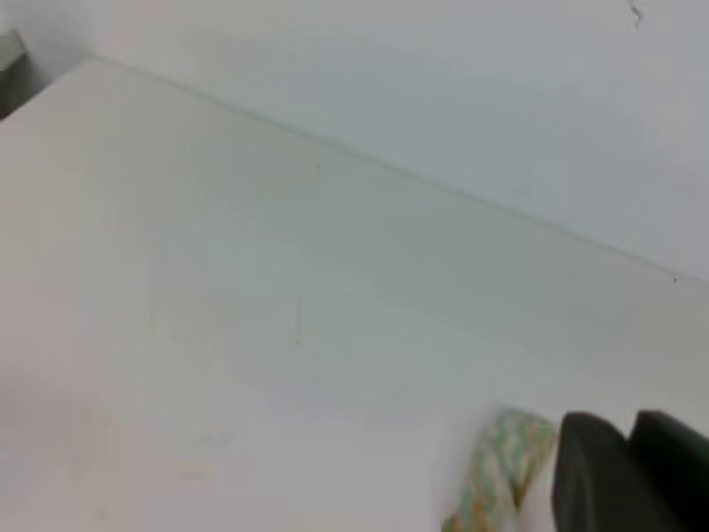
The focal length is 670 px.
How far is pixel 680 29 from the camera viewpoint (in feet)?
1.519

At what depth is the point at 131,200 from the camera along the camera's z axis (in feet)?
1.919

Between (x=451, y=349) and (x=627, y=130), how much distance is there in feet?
0.731

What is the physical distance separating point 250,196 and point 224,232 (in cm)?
5.0

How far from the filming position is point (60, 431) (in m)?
0.448

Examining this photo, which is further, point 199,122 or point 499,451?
point 199,122

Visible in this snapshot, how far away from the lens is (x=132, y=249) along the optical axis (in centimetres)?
55.0

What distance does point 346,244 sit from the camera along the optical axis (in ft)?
1.918

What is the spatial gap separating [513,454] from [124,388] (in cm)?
27.5

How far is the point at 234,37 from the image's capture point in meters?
0.643

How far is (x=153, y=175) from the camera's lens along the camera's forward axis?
0.611 metres

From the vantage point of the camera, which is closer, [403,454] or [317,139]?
[403,454]

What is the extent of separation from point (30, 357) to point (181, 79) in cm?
35.5

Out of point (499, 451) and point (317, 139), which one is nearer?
point (499, 451)

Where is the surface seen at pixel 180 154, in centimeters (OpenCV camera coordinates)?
(-15.2, -12.3, 63.2)

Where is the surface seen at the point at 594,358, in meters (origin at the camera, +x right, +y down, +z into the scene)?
(0.194, 0.056, 0.522)

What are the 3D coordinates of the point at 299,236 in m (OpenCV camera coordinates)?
(-0.037, -0.043, 0.585)

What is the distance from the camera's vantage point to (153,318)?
20.09 inches

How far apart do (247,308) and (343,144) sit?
23.0 centimetres

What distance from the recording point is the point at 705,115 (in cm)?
50.5

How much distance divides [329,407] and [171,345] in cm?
12.6
